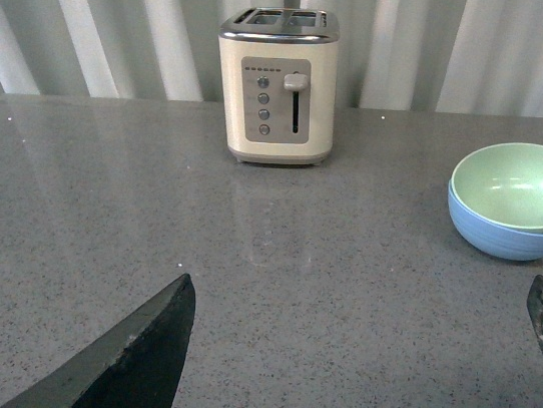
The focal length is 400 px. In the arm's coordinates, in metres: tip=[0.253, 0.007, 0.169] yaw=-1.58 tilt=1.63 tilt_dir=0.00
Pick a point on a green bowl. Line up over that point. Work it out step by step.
Green bowl: at (526, 186)
Spot straight below the gripper: below the picture
Error right in the picture ~ 0.230 m
Error up in the picture ~ 0.334 m
Picture right, in the arm's axes = (cos(yaw), sin(yaw)) = (cos(-1.58), sin(-1.58)) = (-0.009, -1.000)
Picture up, in the arm's axes = (-sin(yaw), cos(yaw)) = (1.000, -0.009)
Move = error right * picture right + error up * picture up = 0.230 * (-0.009, -1.000) + 0.334 * (1.000, -0.009) = (0.332, -0.233) m
Goal = tip + move = (0.253, 0.007) + (0.332, -0.233) = (0.585, -0.226) m
Distance to move = sqrt(0.332**2 + (-0.233)**2) = 0.406 m
Lined up before moving (within 0.02 m)? 0.406 >= 0.02, so no
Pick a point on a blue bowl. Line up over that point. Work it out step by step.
Blue bowl: at (502, 242)
Spot straight below the gripper: below the picture
Error right in the picture ~ 0.165 m
Error up in the picture ~ 0.236 m
Picture right, in the arm's axes = (cos(yaw), sin(yaw)) = (cos(-1.58), sin(-1.58)) = (-0.009, -1.000)
Picture up, in the arm's axes = (-sin(yaw), cos(yaw)) = (1.000, -0.009)
Move = error right * picture right + error up * picture up = 0.165 * (-0.009, -1.000) + 0.236 * (1.000, -0.009) = (0.235, -0.167) m
Goal = tip + move = (0.253, 0.007) + (0.235, -0.167) = (0.488, -0.160) m
Distance to move = sqrt(0.235**2 + (-0.167)**2) = 0.288 m
Lined up before moving (within 0.02 m)? 0.288 >= 0.02, so no
